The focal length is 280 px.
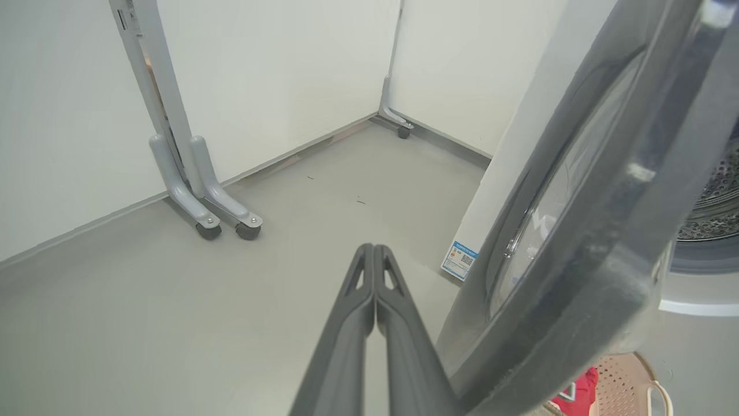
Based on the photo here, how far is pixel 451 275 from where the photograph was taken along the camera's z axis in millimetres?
713
